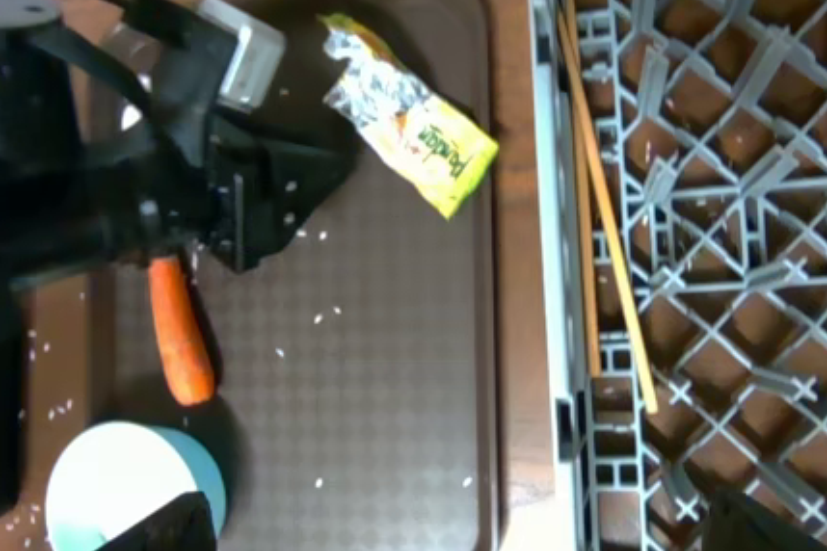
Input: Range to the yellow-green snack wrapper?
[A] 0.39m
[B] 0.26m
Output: [A] 0.39m
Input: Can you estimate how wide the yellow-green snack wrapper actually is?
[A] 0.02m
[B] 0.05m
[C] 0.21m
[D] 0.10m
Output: [B] 0.05m
